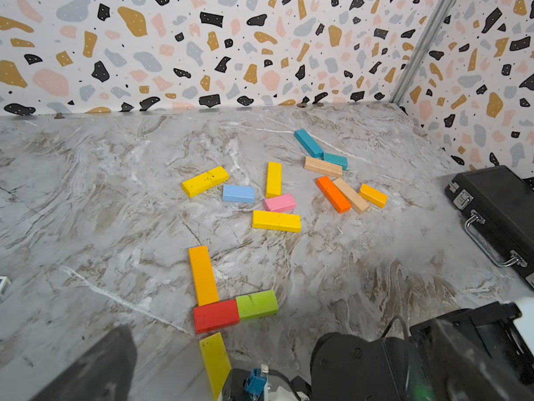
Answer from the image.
the yellow block seen at (x=214, y=363) left/right of gripper: Left
tool-frame up/down offset to the yellow block seen at (x=214, y=363): Down by 11 in
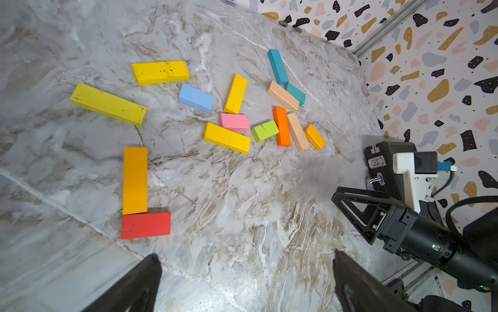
the building blocks seen at (x=227, y=136) left/right of gripper: Left
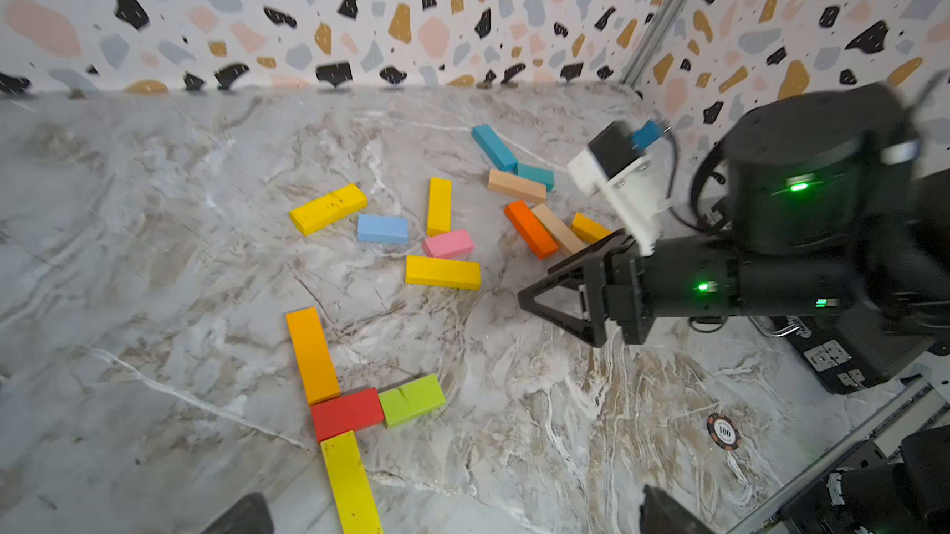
the long orange bar seen at (x=312, y=355) left/right of gripper: Left
